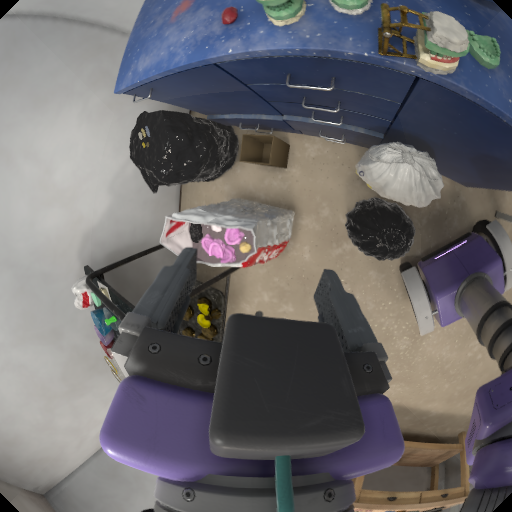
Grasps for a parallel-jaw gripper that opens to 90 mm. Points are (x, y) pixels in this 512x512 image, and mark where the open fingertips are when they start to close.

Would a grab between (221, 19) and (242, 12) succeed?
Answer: Yes

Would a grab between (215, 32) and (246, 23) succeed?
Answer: No

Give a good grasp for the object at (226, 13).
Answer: [[220, 20], [244, 12]]

